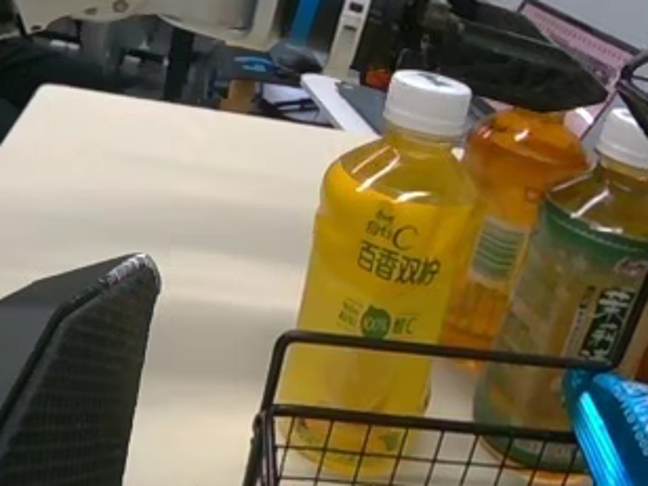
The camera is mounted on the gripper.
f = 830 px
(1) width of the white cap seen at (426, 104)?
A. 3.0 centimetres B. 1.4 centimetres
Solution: A
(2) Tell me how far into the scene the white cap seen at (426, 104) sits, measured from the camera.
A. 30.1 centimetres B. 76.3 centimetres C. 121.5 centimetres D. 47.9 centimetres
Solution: A
